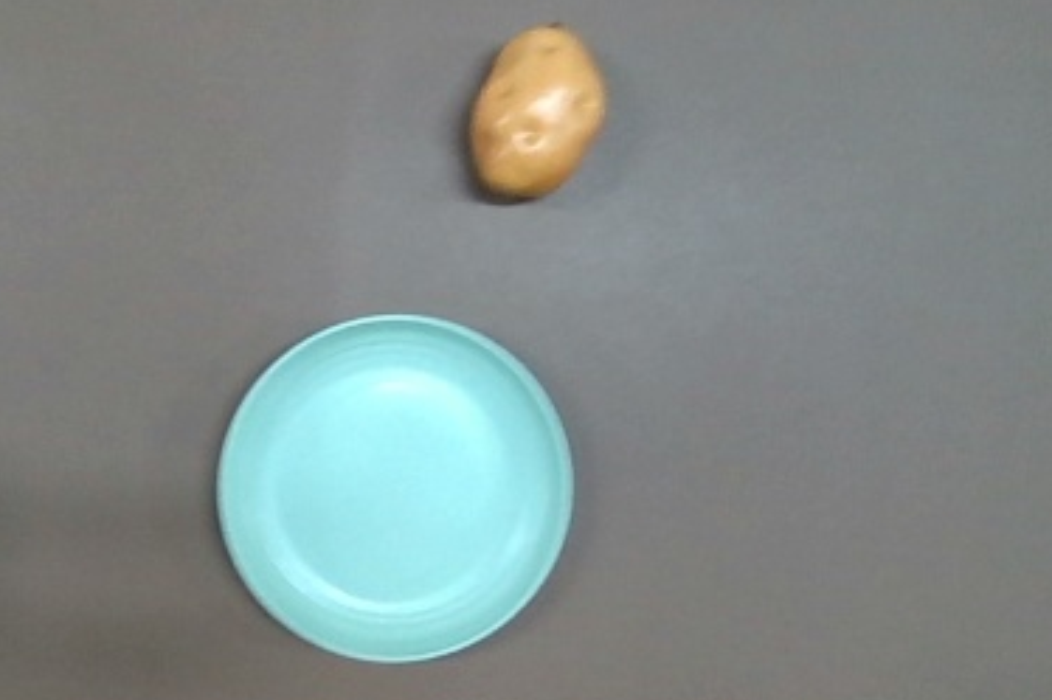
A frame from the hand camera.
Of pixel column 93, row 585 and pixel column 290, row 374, pixel column 93, row 585 is lower.
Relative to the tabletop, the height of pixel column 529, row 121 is 54 millimeters.
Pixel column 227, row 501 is 25 millimeters above the tabletop.
